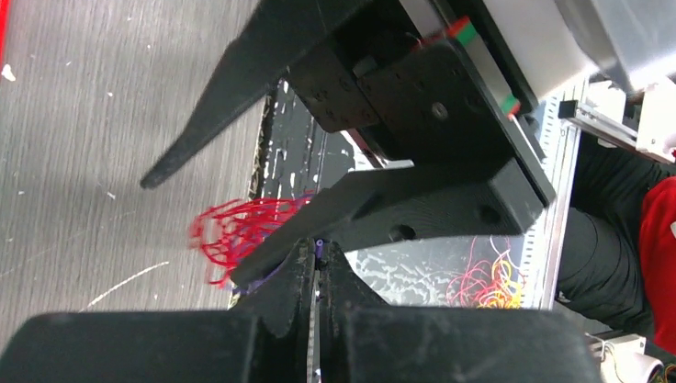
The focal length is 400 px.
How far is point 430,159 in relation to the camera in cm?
14.1

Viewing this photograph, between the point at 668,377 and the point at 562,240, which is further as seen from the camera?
the point at 668,377

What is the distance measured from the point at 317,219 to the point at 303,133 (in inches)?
9.85

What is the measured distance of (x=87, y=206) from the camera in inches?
11.71

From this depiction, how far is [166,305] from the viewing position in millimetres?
338

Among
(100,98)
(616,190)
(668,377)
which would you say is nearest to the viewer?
(100,98)

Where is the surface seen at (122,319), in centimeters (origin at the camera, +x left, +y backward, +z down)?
(1.9, -3.3, 1.1)

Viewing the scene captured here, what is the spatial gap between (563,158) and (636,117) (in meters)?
0.26

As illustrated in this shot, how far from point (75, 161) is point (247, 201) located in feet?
0.47

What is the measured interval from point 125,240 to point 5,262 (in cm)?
7.9

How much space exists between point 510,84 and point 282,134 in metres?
0.30

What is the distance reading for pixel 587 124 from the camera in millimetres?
692

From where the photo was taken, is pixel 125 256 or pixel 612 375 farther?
pixel 612 375

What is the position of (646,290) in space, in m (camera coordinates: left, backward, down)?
(-0.663, -0.873, 0.214)

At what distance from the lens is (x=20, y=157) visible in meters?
0.27

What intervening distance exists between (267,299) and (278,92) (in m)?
0.32

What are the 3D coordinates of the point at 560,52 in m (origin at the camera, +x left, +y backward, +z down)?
(-0.053, -0.097, -0.033)

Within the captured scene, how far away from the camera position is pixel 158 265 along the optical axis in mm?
331

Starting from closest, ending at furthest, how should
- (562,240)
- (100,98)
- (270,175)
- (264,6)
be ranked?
(264,6) → (100,98) → (270,175) → (562,240)

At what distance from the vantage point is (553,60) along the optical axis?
100mm

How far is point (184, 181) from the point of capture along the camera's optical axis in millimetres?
338

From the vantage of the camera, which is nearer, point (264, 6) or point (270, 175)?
point (264, 6)

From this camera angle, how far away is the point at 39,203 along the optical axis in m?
0.28
